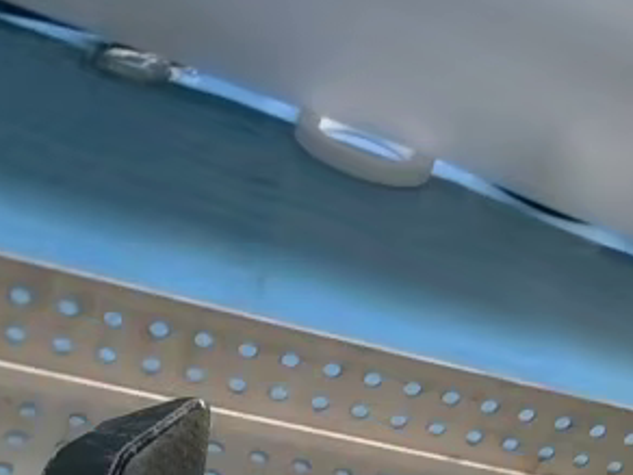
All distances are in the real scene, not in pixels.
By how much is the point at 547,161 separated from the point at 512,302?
0.523ft

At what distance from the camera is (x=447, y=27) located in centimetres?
55.2

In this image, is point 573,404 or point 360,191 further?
point 360,191

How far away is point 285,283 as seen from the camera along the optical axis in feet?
1.297

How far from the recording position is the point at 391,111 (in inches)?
22.91

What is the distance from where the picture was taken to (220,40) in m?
0.578

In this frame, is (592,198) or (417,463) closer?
(417,463)

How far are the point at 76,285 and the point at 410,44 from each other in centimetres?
33.7

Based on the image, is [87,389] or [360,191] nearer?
[87,389]

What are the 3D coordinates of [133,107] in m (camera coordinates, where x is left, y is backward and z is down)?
(0.111, -0.537, -0.078)

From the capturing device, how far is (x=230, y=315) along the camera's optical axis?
29.5cm

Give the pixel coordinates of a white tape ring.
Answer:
(365, 148)

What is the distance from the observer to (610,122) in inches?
22.09

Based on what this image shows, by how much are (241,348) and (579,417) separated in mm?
133

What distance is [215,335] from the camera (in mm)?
296

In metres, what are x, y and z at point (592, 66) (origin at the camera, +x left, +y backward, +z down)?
(-0.176, -0.548, -0.109)

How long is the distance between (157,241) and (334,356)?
0.412 feet

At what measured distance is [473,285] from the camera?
0.459 meters
